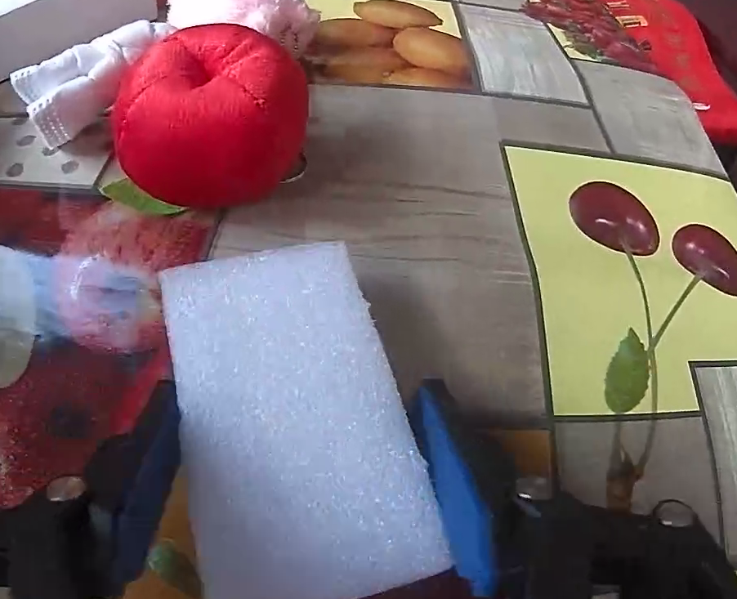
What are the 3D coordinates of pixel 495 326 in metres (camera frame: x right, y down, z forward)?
(0.038, 0.008, 0.146)

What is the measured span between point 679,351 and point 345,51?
0.677 ft

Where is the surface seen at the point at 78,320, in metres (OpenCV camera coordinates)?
(-0.086, 0.008, 0.134)

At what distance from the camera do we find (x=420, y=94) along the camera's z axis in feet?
0.713

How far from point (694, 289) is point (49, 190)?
24.8 centimetres

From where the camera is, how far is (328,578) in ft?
0.297

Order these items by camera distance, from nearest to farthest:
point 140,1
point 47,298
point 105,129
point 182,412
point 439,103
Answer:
point 182,412 < point 47,298 < point 105,129 < point 439,103 < point 140,1

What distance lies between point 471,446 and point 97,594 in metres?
0.072

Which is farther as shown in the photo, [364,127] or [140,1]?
[140,1]

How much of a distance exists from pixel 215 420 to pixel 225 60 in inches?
4.37

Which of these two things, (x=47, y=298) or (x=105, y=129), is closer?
(x=47, y=298)

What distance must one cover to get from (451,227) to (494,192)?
28mm

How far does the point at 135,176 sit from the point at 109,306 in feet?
0.143

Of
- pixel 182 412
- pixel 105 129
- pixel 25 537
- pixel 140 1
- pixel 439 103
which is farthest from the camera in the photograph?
pixel 140 1

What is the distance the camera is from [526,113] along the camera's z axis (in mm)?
214

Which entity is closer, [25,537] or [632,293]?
[25,537]

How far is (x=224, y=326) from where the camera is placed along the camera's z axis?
11.9cm

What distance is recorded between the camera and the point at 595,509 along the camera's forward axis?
7.8cm

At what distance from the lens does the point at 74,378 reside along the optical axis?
12.3cm

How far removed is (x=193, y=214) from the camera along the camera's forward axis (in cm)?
16.2

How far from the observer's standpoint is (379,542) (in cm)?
9.5

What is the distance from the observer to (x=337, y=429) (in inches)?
4.23

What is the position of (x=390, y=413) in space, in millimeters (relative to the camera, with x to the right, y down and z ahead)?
(5, 25, 110)
